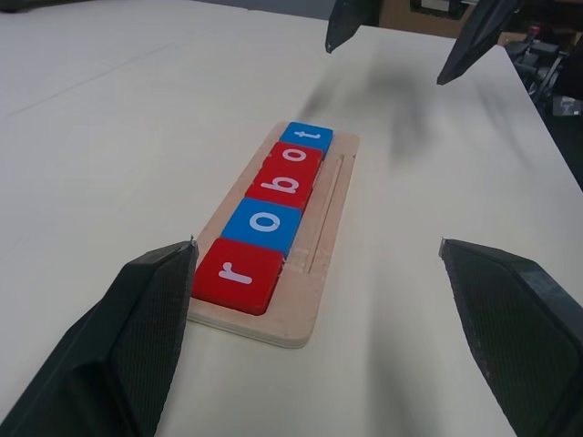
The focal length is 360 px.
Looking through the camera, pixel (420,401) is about 12.3 centimetres away.
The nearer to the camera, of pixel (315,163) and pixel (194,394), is pixel (194,394).
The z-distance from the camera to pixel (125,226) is 17.7 centimetres.
